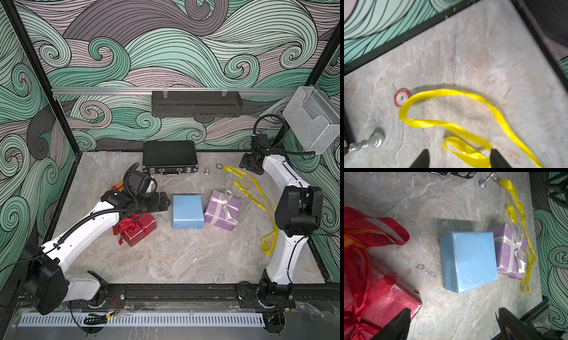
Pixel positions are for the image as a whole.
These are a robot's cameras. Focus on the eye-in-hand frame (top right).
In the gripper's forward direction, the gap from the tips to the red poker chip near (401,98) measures 6 inches.
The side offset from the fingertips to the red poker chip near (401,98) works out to 5 inches left.
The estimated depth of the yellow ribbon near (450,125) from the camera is 9 inches.
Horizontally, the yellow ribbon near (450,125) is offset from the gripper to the left.
